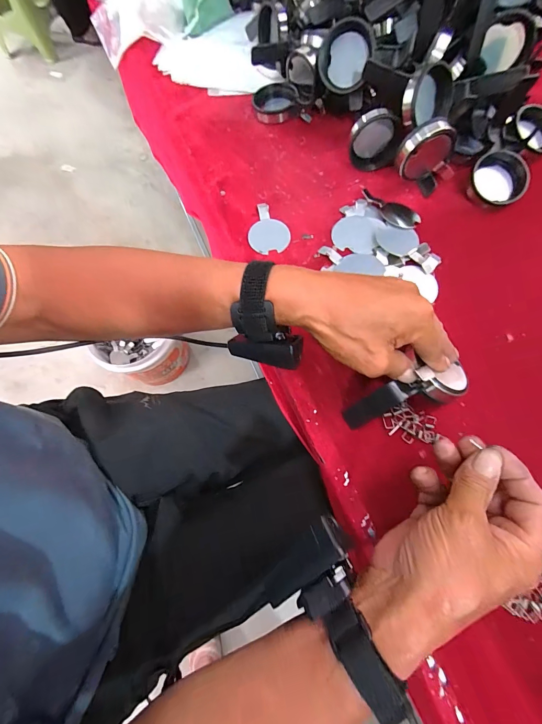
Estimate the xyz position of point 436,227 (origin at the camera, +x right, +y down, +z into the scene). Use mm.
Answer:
(214, -174, 406)

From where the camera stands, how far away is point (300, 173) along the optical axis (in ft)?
1.47

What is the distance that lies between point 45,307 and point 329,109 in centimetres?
49.3

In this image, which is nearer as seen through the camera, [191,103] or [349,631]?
[349,631]

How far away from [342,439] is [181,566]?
257 millimetres

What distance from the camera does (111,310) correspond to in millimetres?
256

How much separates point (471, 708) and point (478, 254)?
449 mm

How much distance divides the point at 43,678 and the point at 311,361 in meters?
0.35

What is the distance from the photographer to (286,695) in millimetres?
204

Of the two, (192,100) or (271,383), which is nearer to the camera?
(271,383)

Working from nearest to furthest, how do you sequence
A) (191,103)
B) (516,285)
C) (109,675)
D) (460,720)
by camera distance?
1. (460,720)
2. (109,675)
3. (516,285)
4. (191,103)

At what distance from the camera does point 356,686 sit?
0.623 ft

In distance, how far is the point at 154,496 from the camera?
15.19 inches

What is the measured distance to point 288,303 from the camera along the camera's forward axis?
0.24 meters

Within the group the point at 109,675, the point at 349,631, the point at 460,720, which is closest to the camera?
the point at 349,631

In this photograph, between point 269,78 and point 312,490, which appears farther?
point 269,78

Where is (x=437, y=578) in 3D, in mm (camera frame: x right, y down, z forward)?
(102, 133, 193)

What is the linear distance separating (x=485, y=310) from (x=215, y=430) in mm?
360

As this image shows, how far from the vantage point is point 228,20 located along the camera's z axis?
0.57 metres

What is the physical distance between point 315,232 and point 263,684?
43.8cm

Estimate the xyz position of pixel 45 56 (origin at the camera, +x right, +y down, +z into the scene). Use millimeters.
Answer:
(-1157, -1569, 1616)

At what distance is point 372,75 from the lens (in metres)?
0.40

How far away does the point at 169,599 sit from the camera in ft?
1.20
